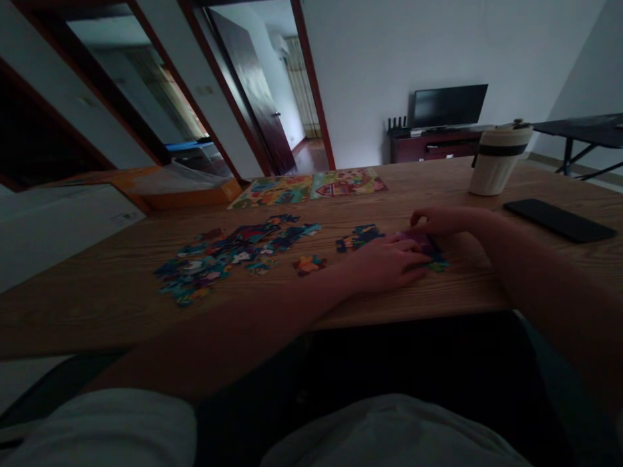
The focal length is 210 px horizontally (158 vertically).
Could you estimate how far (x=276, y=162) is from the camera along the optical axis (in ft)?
10.214

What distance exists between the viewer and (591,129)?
3.271 feet

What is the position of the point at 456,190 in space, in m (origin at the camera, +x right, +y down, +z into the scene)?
(0.395, -0.155, 0.506)

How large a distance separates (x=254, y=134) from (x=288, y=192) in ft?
7.767

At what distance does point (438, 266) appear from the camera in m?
0.293

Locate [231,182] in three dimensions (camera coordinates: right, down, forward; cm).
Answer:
(-23.9, -21.2, 72.9)

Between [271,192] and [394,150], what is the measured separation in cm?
223.5

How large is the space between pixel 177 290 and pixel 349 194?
1.542 ft

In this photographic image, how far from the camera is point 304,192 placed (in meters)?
0.681

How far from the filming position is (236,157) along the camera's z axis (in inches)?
107.47

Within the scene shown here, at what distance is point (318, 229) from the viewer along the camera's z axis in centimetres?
46.4

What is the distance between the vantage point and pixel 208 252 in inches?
18.46

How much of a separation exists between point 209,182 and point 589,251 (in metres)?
0.865

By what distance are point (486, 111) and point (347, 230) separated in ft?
9.450

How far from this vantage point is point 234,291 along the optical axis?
0.334 metres

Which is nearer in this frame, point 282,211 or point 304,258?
point 304,258

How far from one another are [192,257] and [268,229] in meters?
0.152

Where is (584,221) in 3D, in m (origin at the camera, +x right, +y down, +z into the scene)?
(0.494, -0.028, 0.289)

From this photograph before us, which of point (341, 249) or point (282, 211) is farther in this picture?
point (282, 211)

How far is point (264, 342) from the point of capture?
9.71 inches
